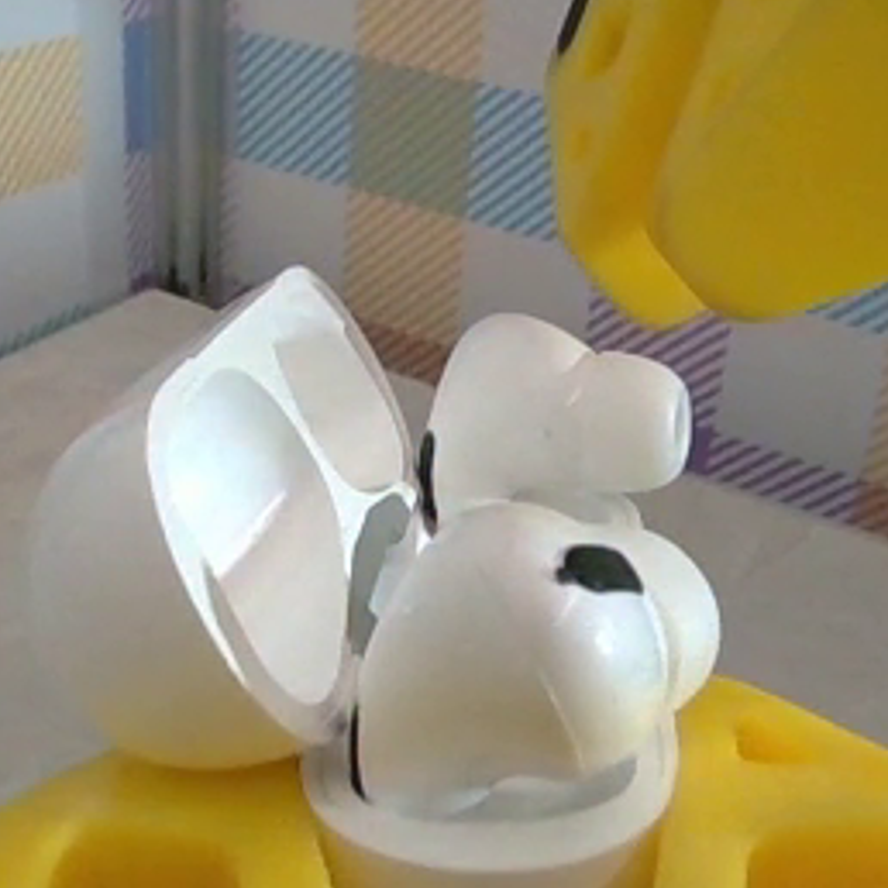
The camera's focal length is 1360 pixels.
open gripper how much for the white earbud at (x=521, y=652)? Answer in centimetres. Number only.
=> 1.6
What is the depth value of the lid at (x=215, y=641)? Answer in centimetres. Number only.
=> 6.5
How far from the camera would you say the white earbud at (x=521, y=652) is? Answer in centimetres. Number only.
=> 6.8
